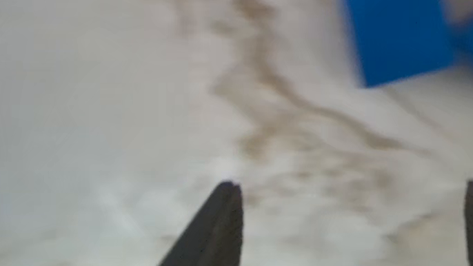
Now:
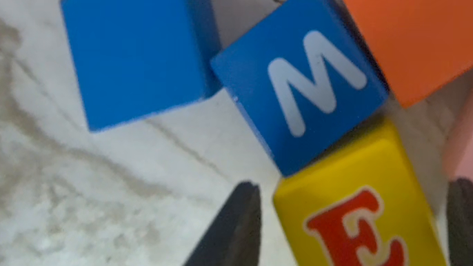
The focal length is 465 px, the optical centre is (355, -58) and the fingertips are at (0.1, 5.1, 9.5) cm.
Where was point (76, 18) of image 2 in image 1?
out of view
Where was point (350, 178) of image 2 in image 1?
out of view
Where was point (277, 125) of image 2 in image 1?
out of view
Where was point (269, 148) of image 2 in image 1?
out of view
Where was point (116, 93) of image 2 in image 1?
[385, 58]
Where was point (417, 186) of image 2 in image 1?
out of view
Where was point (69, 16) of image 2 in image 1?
out of view
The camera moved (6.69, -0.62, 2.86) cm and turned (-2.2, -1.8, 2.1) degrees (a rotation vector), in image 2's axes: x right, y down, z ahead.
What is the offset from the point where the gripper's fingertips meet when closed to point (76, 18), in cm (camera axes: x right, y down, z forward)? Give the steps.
Same point in image 1: out of view, so can't triangulate
Estimated depth ≈ 10.5 cm
Right of the camera = (x - centre x) * depth / focal length = (76 - 355) * 10.5 / 465 = -6.3 cm
Down from the camera = (y - centre y) * depth / focal length = (18 - (-58)) * 10.5 / 465 = 1.7 cm
From the fingertips = (right, down, depth) - fingertips = (-6.3, 1.7, 10.5) - (0.1, 5.1, 9.5) = (-6.4, -3.4, 1.0) cm
Is that point where the fingertips would close? no
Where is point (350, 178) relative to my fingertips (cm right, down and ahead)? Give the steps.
Same point in image 1: out of view, so can't triangulate
Estimated depth ≈ 9.8 cm
Right of the camera ≈ -0.1 cm
Down from the camera ≈ 4.7 cm
From the fingertips = (right, down, depth) - fingertips = (-0.1, 4.7, 9.8) - (0.1, 5.1, 9.5) = (-0.2, -0.4, 0.3) cm
Is that point where the fingertips would close? yes
